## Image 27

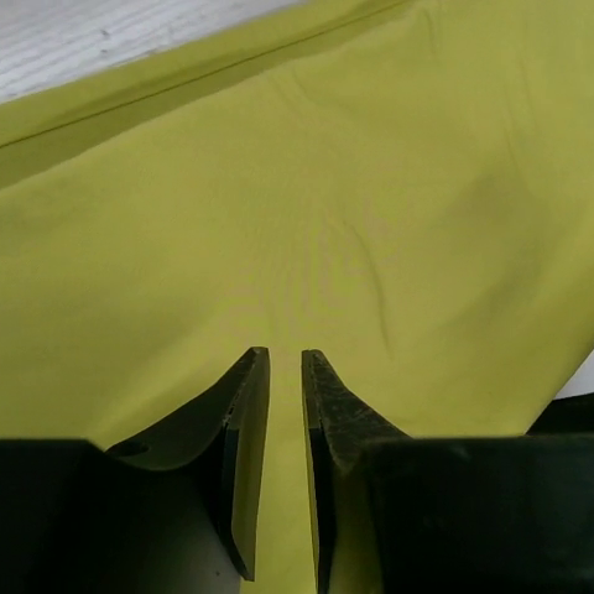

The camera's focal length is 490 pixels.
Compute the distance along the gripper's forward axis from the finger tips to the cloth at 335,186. approximately 93 millimeters
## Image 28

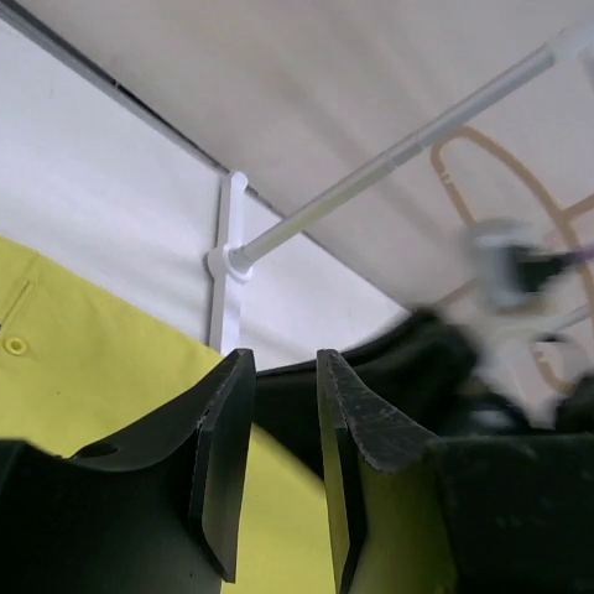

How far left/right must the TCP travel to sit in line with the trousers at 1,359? left 206 millimeters
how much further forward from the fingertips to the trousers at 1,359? approximately 102 millimeters
